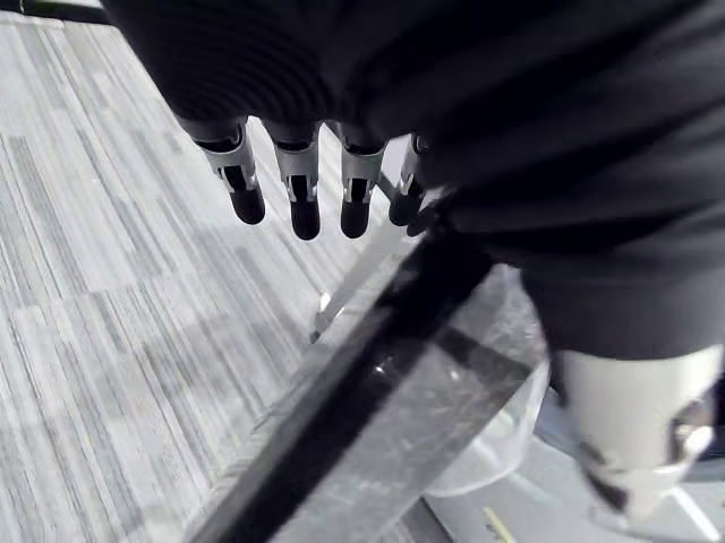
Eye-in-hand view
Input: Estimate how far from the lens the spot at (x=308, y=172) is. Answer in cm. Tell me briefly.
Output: Maybe 13.5cm.
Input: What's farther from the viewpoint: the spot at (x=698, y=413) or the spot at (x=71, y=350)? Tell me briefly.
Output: That would be the spot at (x=71, y=350).
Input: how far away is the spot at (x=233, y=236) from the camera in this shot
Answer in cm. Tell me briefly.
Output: Close to 76.9cm.
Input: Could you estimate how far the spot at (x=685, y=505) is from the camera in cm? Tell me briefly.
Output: It's roughly 32.7cm from the lens.
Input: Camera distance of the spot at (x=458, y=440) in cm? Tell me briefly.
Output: It's 16.5cm away.
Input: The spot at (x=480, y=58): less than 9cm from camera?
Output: Yes
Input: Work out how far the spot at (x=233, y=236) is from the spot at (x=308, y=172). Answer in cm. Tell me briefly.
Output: They're about 69.8cm apart.
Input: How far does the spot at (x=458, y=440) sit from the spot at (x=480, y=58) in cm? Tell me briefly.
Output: Around 16.4cm.
